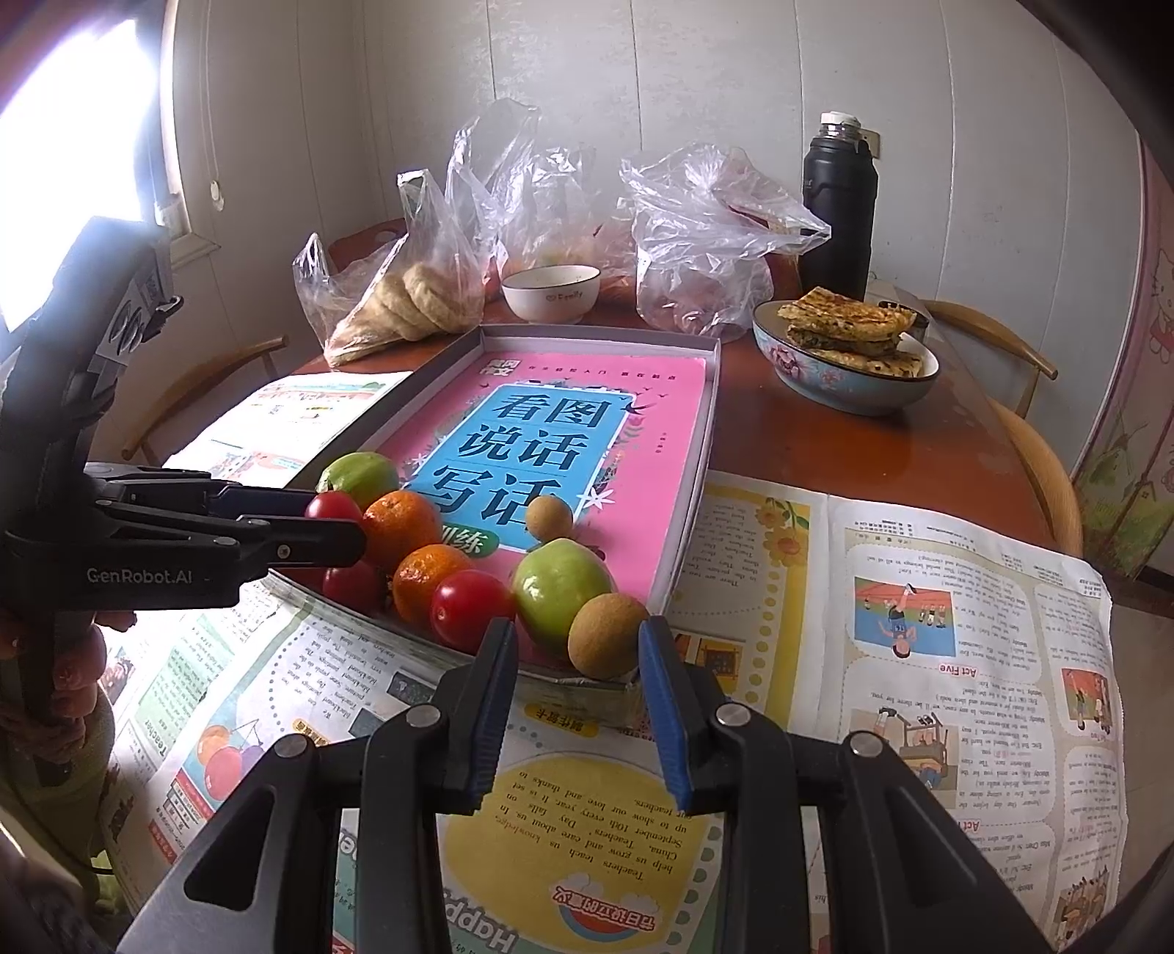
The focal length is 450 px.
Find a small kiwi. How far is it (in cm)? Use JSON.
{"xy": [601, 643], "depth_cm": 13.0}
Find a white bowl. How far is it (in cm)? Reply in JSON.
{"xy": [556, 293], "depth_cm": 43.2}
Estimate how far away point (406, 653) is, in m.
0.18
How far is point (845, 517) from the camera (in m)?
0.23
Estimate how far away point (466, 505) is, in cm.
25.1
